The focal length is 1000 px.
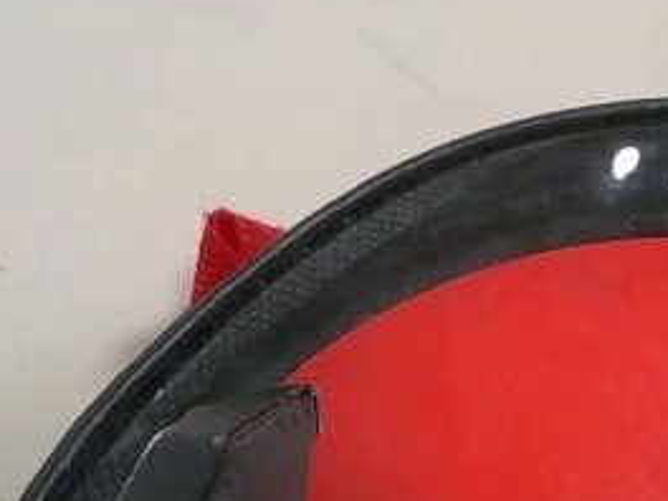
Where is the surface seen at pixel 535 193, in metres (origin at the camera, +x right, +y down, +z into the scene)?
(0.029, -0.008, 0.142)

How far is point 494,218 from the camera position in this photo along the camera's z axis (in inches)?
5.51

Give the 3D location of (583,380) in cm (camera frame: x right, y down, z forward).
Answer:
(3.1, 1.6, 12.1)

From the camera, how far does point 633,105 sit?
0.150m

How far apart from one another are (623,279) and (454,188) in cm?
2.7

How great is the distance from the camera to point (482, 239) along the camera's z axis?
13.8cm

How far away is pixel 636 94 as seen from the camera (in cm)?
20.4

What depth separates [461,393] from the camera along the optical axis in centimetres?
12.1

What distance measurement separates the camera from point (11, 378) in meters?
0.154

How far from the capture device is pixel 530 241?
0.139m

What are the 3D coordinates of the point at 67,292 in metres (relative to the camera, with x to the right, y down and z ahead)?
(-0.041, 0.007, 0.168)

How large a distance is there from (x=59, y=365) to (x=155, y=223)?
35 millimetres

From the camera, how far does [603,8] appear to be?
231 millimetres

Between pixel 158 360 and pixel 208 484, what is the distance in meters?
0.053

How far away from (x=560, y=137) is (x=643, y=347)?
1.47 inches

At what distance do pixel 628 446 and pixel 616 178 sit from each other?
4.6 cm

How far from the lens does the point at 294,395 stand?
9.3 centimetres
